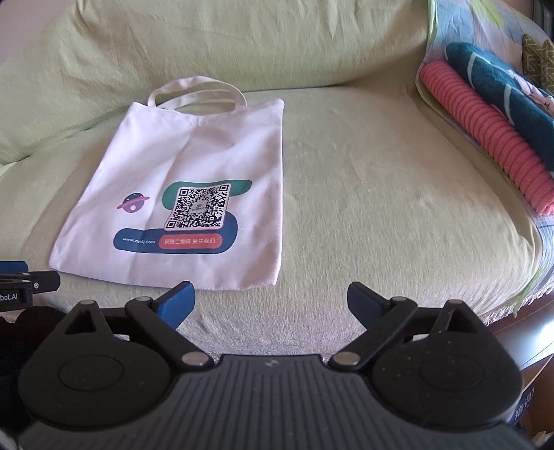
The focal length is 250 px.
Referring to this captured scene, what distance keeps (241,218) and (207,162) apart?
13.9 centimetres

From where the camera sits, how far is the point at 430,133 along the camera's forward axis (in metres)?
0.47

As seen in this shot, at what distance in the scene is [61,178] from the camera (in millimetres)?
448

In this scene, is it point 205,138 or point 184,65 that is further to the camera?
point 184,65

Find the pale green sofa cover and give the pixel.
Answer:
[381, 190]

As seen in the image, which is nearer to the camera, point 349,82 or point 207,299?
point 207,299

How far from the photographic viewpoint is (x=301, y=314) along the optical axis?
243 millimetres

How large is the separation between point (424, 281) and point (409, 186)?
165 millimetres

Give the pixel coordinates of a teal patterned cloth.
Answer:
(498, 87)

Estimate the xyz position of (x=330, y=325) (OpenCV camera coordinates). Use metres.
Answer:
(0.059, 0.101, 0.234)

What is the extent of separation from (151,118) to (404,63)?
0.65 m

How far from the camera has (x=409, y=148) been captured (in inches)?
16.79

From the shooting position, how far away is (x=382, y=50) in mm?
523

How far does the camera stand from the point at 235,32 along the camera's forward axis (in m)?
0.51

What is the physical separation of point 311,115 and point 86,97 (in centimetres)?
63.1

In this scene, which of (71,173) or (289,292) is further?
(71,173)

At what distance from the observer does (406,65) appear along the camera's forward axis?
0.54 metres

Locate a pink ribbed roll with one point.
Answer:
(484, 128)

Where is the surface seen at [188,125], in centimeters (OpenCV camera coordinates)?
(-16.6, -19.7, 48.2)

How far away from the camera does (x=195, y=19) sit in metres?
0.47
